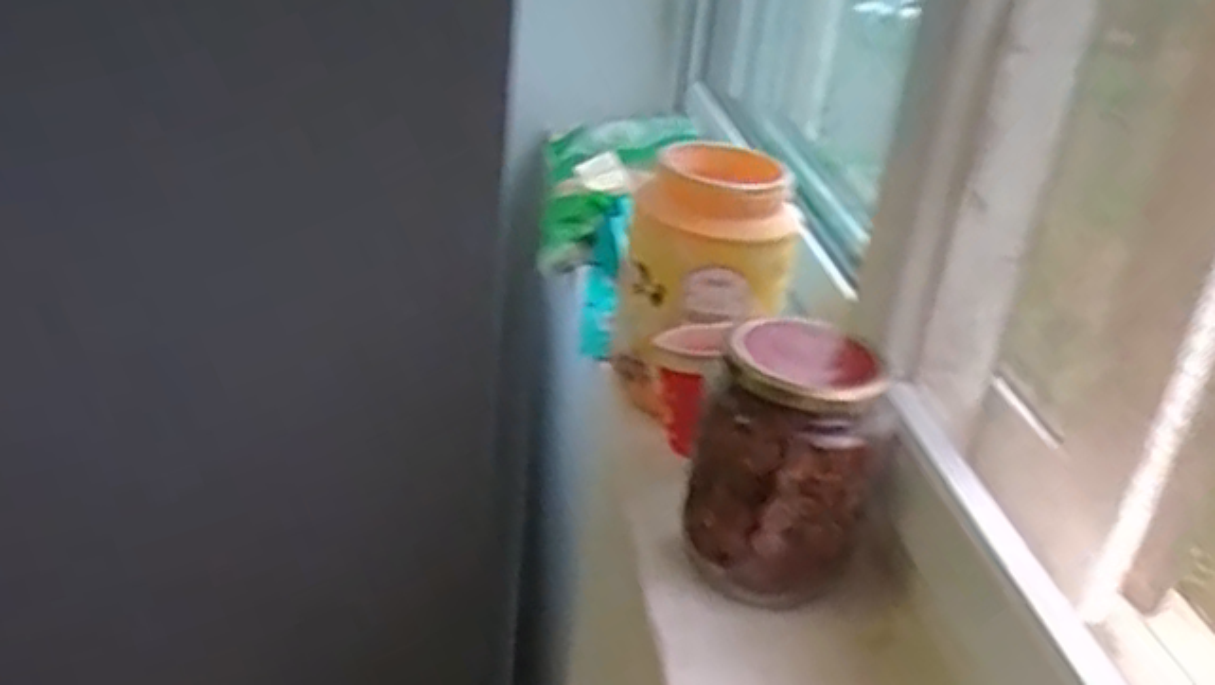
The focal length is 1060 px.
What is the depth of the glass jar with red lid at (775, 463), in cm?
54.7
